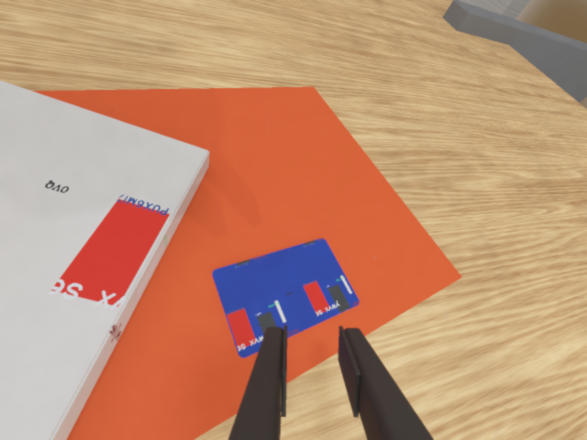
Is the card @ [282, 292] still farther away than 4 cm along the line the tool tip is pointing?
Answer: Yes.
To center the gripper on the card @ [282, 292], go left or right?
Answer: Left.
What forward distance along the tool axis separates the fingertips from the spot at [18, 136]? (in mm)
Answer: 69 mm.
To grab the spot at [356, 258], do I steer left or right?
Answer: Right.
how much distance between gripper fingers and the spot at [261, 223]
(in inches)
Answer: 4.2 in.
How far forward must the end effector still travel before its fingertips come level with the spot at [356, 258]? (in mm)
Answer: 100 mm.
